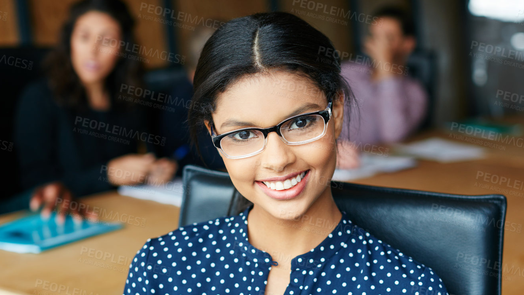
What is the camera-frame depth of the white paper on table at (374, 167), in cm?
231.4
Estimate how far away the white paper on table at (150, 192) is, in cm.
198.6
